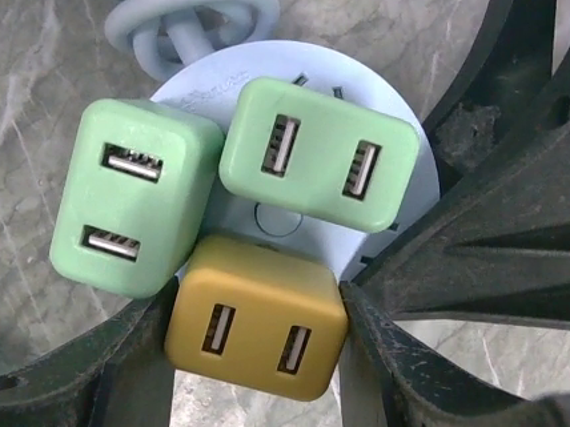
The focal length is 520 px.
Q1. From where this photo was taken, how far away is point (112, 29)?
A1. approximately 15.0 cm

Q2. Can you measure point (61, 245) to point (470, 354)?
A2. approximately 19.2 cm

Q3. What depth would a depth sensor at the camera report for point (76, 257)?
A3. approximately 11.1 cm

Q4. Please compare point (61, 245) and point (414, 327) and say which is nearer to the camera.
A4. point (61, 245)

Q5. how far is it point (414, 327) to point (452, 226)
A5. approximately 9.7 cm

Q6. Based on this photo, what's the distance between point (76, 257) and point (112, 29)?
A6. approximately 7.3 cm

